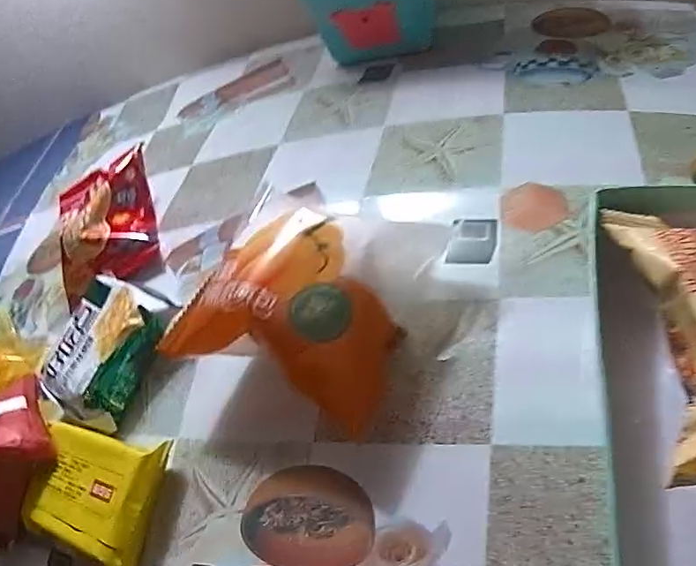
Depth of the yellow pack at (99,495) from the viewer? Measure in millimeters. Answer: Around 199 mm.
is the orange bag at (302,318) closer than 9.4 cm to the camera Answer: No.
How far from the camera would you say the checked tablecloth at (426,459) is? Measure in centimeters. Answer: Around 17.9 cm.
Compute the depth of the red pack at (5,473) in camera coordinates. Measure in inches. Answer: Around 8.1 in.
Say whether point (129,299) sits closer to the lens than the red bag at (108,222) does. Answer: Yes.
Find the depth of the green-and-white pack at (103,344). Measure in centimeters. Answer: Around 23.8 cm.
